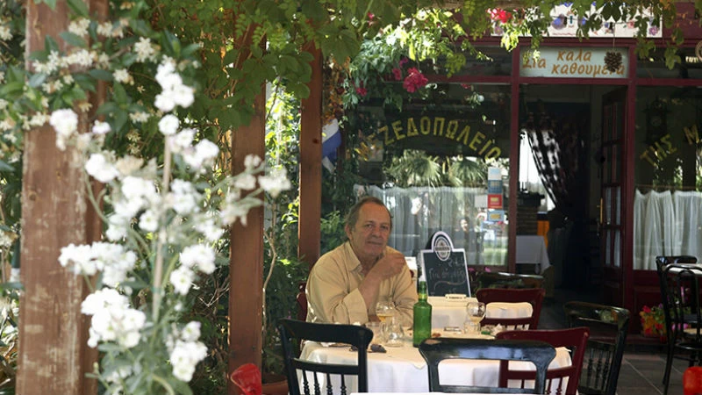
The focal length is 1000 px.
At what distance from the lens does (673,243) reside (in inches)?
382

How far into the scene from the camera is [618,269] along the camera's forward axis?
32.1 ft

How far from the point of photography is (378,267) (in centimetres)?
494

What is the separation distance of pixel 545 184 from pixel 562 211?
2.06 ft

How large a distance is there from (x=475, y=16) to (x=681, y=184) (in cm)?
514

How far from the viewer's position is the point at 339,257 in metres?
5.02

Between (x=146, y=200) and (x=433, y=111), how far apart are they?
805cm

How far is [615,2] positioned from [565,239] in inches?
259

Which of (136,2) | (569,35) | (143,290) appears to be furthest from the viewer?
(569,35)

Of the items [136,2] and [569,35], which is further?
[569,35]

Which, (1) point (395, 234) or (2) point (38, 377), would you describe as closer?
(2) point (38, 377)

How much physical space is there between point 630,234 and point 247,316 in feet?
21.1

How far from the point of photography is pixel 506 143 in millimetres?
9656

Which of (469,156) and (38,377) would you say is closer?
(38,377)

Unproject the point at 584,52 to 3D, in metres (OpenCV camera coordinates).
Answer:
(2.23, -1.38, 9.48)

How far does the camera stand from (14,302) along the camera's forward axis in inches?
150

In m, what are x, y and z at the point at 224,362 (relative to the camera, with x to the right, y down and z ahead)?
(-0.71, 0.92, 5.58)

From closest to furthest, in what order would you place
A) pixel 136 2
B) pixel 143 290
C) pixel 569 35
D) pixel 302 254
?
pixel 136 2 → pixel 143 290 → pixel 302 254 → pixel 569 35

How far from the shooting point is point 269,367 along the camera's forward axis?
6.11 m

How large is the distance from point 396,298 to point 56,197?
3181mm

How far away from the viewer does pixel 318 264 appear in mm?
4945

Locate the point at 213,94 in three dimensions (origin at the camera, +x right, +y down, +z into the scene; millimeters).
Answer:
(-509, -382, 3691)

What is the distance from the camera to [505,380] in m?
3.87
